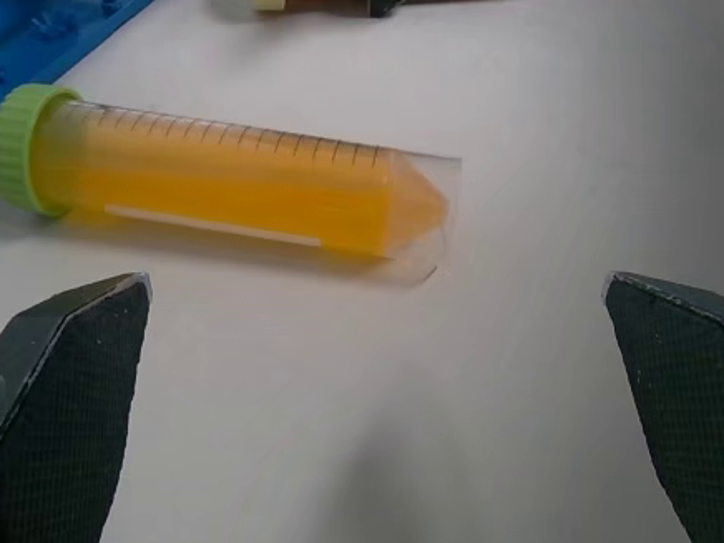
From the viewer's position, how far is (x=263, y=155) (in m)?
0.16

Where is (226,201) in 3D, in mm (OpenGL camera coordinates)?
(-34, 17, -161)

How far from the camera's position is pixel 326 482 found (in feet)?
0.44

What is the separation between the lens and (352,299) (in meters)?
0.17

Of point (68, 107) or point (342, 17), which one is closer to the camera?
point (68, 107)

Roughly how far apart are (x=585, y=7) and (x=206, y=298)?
0.18 m

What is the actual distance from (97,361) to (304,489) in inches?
2.66

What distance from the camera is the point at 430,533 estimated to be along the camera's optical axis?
130 mm

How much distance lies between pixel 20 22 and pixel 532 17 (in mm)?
186

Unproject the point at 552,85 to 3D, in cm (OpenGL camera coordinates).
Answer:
(6.2, 6.1, -21.7)

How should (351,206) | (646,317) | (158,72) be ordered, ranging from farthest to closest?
(158,72) → (351,206) → (646,317)

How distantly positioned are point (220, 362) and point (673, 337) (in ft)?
0.32

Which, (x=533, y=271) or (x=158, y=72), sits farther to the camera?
(x=158, y=72)

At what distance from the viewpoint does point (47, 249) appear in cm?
17.2

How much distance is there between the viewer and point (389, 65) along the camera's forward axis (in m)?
0.22

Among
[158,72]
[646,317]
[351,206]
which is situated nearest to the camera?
[646,317]

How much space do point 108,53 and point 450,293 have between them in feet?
0.50

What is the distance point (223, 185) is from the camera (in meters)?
0.16

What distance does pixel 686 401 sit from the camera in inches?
3.30

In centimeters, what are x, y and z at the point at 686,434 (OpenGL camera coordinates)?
(3.9, -2.0, -8.4)

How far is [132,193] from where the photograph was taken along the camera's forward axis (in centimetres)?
16.3

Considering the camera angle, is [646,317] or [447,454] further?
[447,454]

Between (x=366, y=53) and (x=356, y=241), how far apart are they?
0.09 metres
